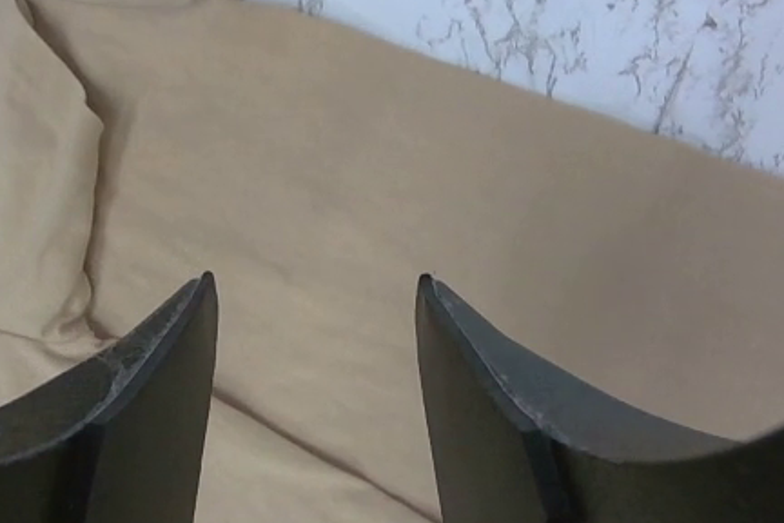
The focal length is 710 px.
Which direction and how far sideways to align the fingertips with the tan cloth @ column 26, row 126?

5.7 in left.

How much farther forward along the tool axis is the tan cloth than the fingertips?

6.9 in.

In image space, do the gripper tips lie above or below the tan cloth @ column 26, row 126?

Below.

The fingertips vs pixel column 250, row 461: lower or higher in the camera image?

Higher.

